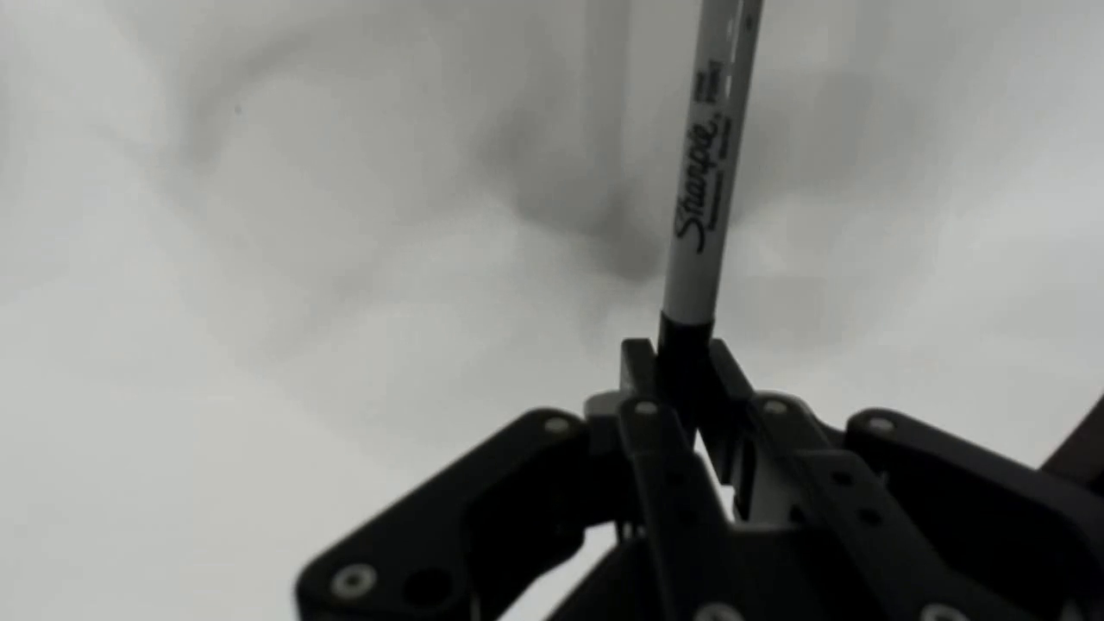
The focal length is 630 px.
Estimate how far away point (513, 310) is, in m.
0.23
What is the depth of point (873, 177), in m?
0.20
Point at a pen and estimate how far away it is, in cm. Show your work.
Pixel: (706, 172)
Edge pixels: (683, 160), (736, 168)
Span in the image = √((736 - 683)² + (168 - 160)²) = 54 px
True span ≈ 1.1 cm
Distance = focal length · true span / span in the image = 630 · 1.1 / 54 = 12.8 cm
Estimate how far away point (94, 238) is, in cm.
21.7
